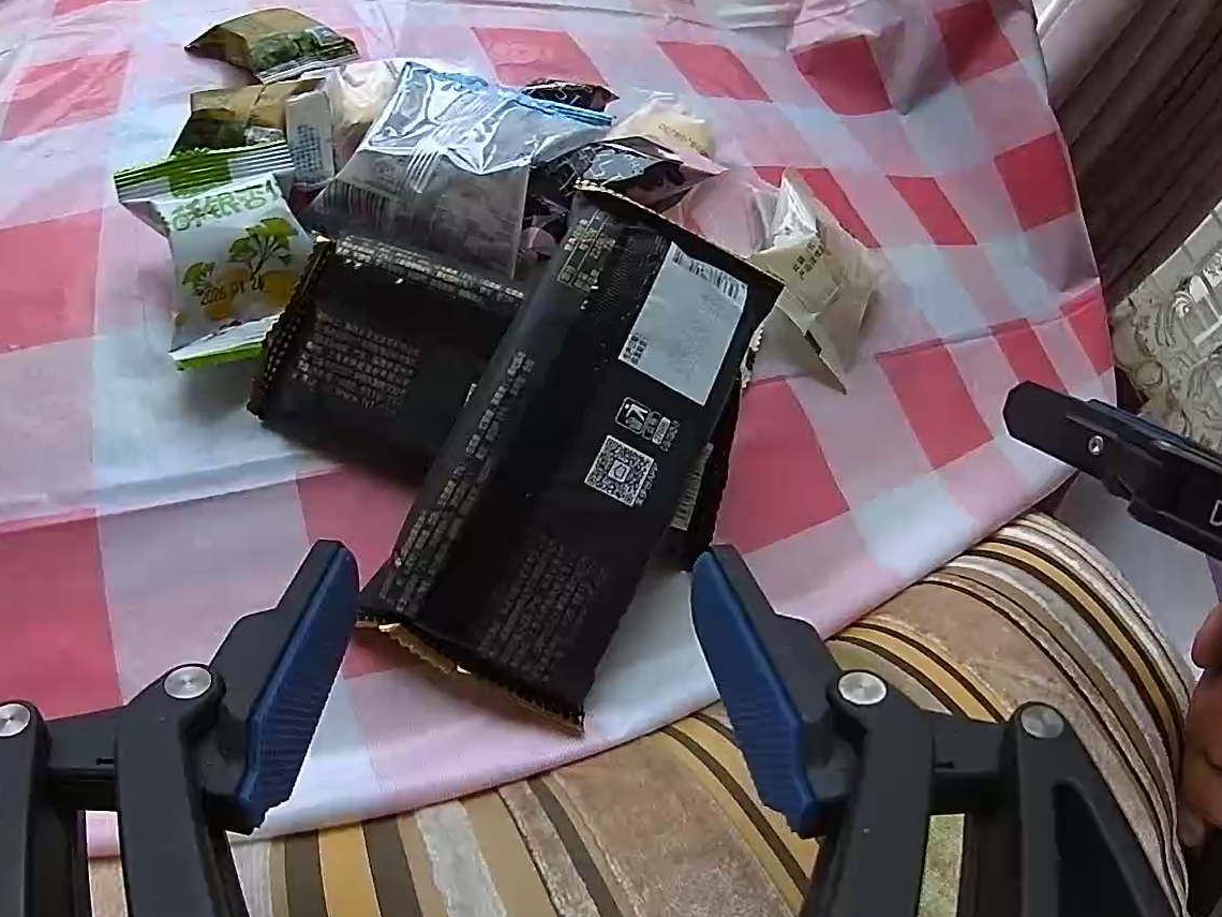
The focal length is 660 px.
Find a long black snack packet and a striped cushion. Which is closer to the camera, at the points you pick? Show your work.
Long black snack packet: at (561, 476), depth ≈ 15.4 cm
Striped cushion: at (620, 892), depth ≈ 10.0 cm
Depths: 10.0 < 15.4
Answer: striped cushion
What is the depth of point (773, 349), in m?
0.233
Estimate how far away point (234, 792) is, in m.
0.059
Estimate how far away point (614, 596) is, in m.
0.150
